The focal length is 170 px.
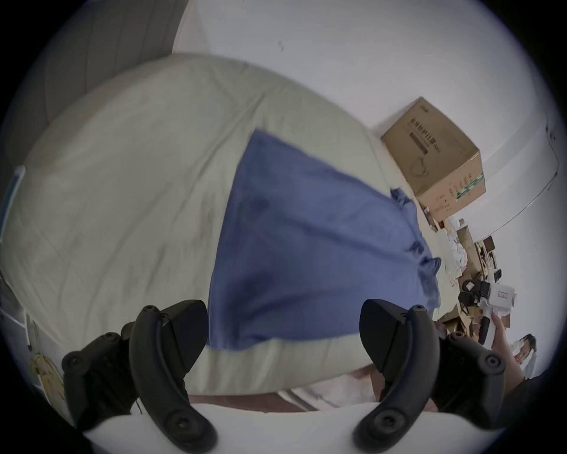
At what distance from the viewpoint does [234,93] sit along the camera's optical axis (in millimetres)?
348

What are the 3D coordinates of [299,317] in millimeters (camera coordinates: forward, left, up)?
(182, -19, -107)

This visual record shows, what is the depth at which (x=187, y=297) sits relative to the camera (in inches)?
5.43

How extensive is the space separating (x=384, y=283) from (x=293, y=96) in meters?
0.687

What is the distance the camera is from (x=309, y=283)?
20.8 cm

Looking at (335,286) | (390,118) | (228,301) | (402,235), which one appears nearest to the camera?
(228,301)

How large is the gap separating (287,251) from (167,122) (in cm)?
30.3

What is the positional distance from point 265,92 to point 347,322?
2.090 ft

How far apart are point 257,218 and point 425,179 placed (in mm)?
982

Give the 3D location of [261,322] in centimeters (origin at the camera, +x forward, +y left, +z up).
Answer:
(16.0, 2.4, -10.1)

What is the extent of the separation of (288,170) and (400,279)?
336 millimetres

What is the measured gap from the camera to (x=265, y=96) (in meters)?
0.416

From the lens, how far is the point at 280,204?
24.1cm

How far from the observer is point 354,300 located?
228mm

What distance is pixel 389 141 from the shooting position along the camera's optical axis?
0.955m

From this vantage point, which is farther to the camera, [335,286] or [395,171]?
[395,171]

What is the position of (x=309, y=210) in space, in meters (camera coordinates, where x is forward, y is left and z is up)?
(0.264, -0.041, 0.027)

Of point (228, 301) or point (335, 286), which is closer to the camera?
point (228, 301)

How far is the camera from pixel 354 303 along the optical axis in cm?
22.6

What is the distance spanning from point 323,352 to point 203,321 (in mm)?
169

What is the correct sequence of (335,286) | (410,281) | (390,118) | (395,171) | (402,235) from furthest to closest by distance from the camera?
(390,118), (395,171), (402,235), (410,281), (335,286)

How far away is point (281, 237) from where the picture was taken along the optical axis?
21.8cm

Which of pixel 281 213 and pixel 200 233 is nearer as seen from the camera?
pixel 200 233
